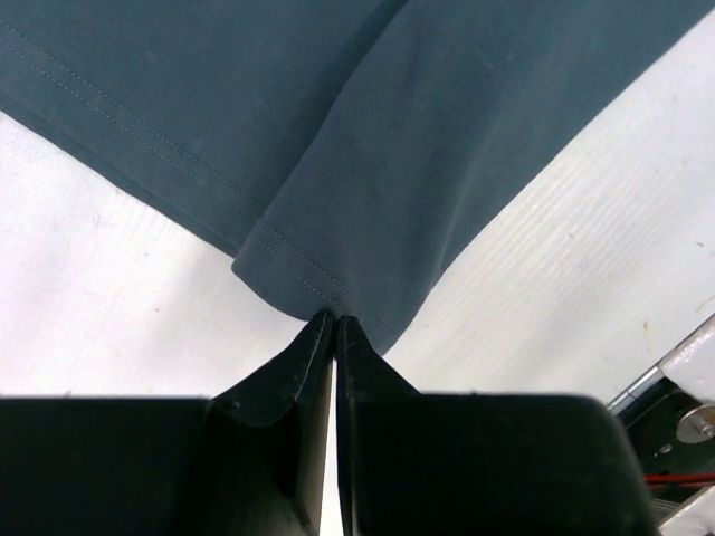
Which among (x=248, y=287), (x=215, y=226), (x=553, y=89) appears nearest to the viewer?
(x=553, y=89)

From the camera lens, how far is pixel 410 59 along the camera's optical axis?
14.2 centimetres

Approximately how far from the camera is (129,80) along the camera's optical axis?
157 millimetres

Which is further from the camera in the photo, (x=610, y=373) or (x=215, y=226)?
(x=610, y=373)

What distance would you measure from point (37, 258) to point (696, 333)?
0.327 m

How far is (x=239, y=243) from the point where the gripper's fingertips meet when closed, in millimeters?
63

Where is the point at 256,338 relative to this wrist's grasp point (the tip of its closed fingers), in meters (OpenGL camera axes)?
(-0.042, -0.015, -0.066)

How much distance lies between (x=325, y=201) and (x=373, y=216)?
0.018 m

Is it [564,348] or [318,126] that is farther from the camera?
[564,348]

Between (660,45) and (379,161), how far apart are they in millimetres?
117

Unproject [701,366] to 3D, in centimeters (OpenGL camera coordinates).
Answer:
(19.2, -5.1, -23.8)

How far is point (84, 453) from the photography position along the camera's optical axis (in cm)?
3.2

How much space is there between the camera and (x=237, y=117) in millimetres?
165

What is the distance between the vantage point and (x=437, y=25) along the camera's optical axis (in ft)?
0.458

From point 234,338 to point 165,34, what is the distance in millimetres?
132

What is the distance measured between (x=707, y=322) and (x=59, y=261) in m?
0.321

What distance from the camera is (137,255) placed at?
0.629 feet

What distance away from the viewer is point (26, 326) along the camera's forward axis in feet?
0.671

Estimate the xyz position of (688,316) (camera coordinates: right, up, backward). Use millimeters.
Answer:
(176, -22, -225)

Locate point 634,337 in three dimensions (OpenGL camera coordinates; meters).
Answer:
(0.149, -0.033, -0.229)

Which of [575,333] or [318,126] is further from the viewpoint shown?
[575,333]

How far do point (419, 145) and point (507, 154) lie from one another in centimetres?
3.7

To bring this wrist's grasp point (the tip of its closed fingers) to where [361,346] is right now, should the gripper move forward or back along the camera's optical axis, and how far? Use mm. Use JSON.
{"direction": "back", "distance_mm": 37}

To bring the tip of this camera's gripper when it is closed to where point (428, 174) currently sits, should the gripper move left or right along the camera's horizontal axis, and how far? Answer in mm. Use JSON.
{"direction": "right", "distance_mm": 32}

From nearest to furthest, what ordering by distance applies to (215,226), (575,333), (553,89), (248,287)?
(553,89) < (215,226) < (248,287) < (575,333)

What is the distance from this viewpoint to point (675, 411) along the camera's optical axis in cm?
26.1

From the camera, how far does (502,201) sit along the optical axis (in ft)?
0.593
